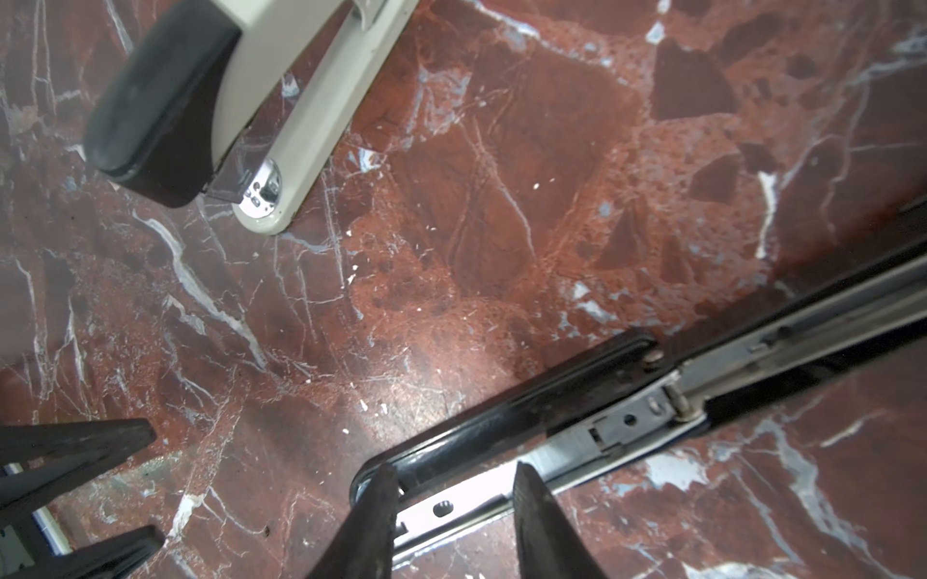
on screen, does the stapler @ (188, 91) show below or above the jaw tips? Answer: above
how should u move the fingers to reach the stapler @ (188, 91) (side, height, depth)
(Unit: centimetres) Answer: 8.0 centimeters left, 9.4 centimeters up and 5.6 centimeters forward
